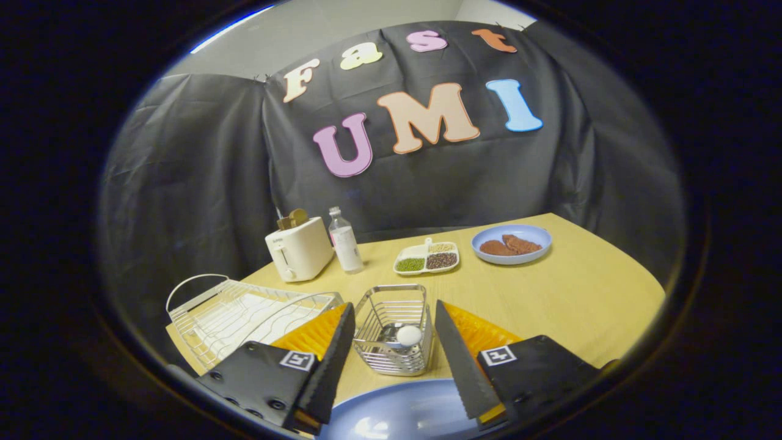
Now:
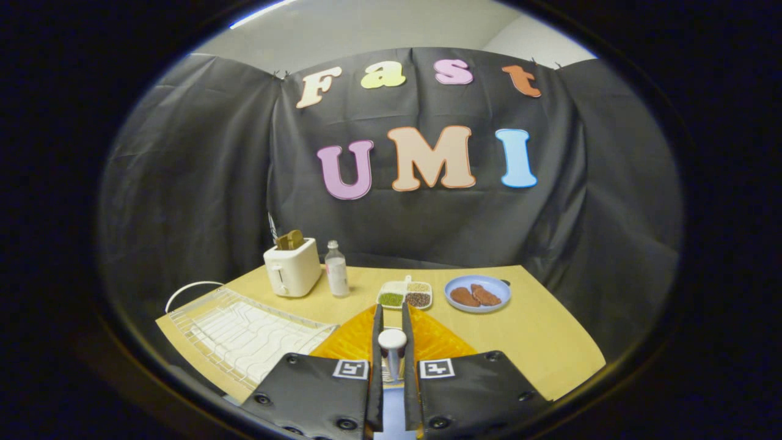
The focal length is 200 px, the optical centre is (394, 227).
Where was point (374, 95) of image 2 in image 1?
[356, 74]
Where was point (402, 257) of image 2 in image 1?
[421, 226]
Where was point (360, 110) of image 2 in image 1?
[345, 90]
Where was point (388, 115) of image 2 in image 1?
[374, 87]
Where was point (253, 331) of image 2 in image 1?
[253, 319]
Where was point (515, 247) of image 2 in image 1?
[540, 194]
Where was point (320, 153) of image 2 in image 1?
[315, 137]
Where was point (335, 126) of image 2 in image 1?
[325, 109]
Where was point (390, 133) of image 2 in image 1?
[379, 101]
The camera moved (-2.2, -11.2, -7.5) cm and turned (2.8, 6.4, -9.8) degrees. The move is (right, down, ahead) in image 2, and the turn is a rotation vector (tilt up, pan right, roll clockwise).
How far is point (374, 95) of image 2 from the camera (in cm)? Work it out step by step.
In image 1: (356, 74)
Lens distortion: too large to triangulate
Estimated depth ≈ 79.5 cm
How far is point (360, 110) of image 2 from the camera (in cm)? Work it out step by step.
In image 1: (345, 90)
Lens distortion: too large to triangulate
Estimated depth ≈ 82.3 cm
